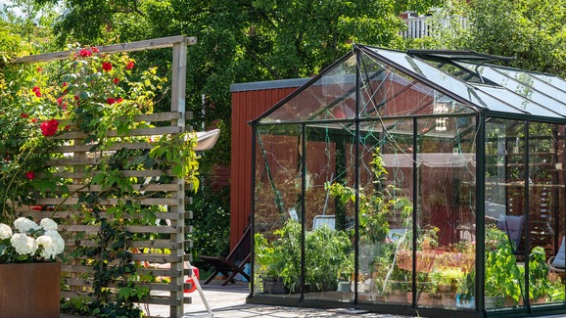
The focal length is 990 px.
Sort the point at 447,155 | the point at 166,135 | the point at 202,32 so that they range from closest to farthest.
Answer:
the point at 166,135, the point at 447,155, the point at 202,32

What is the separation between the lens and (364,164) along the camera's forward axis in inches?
373

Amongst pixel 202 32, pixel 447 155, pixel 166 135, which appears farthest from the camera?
pixel 202 32

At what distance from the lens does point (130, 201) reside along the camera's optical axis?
6496 mm

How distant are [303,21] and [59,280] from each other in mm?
11784

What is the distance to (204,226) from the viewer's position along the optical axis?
1660 cm

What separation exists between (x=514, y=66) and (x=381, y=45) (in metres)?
2.34

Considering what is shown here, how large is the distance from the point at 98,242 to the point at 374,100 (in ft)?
12.4

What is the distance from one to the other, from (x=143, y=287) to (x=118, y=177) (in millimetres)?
735

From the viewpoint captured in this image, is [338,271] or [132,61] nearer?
[132,61]

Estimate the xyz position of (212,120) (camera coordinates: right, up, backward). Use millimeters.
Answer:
(-1285, 701, -18265)

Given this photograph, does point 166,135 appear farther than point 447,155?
No

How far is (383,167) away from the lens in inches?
367

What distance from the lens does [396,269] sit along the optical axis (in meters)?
9.08

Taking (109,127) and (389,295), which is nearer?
(109,127)

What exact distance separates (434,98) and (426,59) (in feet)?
4.40

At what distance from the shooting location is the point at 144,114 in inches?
259

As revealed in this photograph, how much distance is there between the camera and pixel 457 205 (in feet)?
28.5

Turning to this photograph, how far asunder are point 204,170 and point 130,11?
3686mm

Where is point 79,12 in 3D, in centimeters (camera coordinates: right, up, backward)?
(-384, 277, -1889)

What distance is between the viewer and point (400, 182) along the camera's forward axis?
9.12 m

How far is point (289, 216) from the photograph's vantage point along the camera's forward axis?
9957mm

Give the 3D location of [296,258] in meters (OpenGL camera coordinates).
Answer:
(0.13, -1.00, -9.87)
